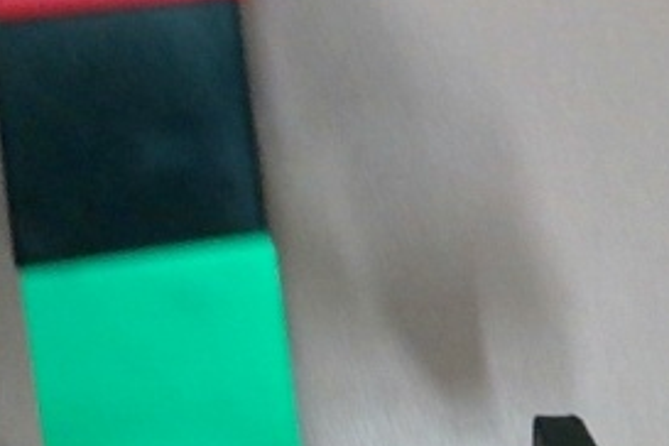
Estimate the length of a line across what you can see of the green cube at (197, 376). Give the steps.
Actual size: about 3.3 cm
Edge pixels: (39, 399), (289, 363)
Size in pixels = sqrt((289 - 39)^2 + (399 - 363)^2) = 253 px
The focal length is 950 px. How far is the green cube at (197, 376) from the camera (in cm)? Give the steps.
Distance from the camera = focal length * actual size / size in pixels = 950 * 3.3 / 253 = 12.4 cm
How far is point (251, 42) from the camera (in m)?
0.17
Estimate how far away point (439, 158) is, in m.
0.17
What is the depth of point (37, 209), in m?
0.12
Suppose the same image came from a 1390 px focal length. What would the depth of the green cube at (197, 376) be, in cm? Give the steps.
Distance from the camera = focal length * actual size / size in pixels = 1390 * 3.3 / 253 = 18.1 cm
